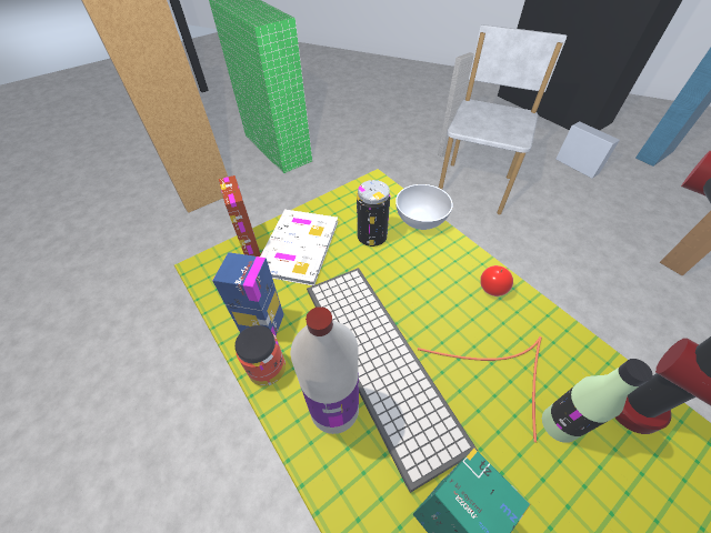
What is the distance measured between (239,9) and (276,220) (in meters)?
1.707

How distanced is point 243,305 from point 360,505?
1.226 ft

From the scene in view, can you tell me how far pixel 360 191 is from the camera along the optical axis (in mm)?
797

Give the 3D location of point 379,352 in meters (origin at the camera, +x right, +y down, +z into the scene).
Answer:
(0.046, 0.167, 0.700)

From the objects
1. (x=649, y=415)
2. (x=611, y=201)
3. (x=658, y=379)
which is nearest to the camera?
(x=658, y=379)

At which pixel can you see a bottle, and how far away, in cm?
[593,401], 50.4 cm

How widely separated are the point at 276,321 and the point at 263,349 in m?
0.130

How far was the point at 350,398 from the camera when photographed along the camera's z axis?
20.68 inches

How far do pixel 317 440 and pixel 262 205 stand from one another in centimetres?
187.7

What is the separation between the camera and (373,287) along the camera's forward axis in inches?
32.27

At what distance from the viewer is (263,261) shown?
0.624m

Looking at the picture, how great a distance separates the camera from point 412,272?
84.5cm

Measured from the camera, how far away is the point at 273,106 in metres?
2.135

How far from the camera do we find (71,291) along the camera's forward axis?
1885 mm

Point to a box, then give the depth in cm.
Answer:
(239, 215), 77.1 cm

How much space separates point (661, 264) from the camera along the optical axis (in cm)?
194.8

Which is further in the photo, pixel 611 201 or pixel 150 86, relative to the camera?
pixel 611 201

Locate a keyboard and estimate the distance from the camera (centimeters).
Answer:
(394, 383), 66.4 centimeters

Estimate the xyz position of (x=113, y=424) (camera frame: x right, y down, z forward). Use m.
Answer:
(-0.976, 0.640, 1.462)

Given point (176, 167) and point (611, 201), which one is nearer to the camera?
point (176, 167)
